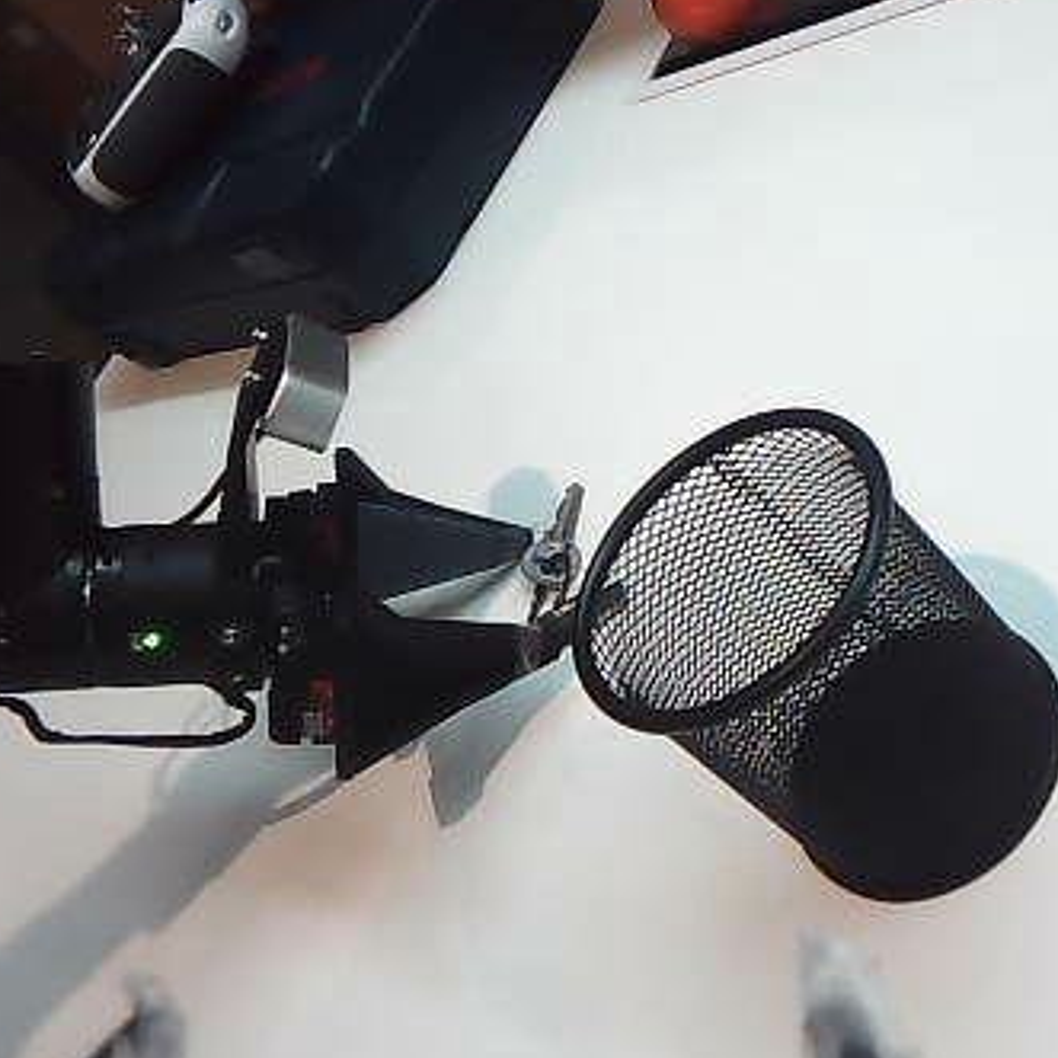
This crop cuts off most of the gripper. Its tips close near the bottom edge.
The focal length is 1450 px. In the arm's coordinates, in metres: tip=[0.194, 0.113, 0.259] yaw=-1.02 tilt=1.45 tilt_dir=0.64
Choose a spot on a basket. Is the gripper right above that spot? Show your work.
Basket: at (823, 653)
Where the gripper would land: below the picture
Gap right in the picture ≈ -0.049 m
Gap up in the picture ≈ 0.164 m
Picture right, in the arm's axes = (cos(yaw), sin(yaw)) = (cos(-1.02), sin(-1.02)) = (0.523, -0.852)
Picture up, in the arm's axes = (-sin(yaw), cos(yaw)) = (0.852, 0.523)
Move = gap right · picture right + gap up · picture up = -0.049 · (0.523, -0.852) + 0.164 · (0.852, 0.523) = (0.114, 0.128) m
New position = tip + move = (0.194, 0.113) + (0.114, 0.128) = (0.308, 0.241) m
Distance to move = √(0.114² + 0.128²) = 0.171 m
Lined up (within 0.02 m)? 0.171 ≥ 0.02, so no
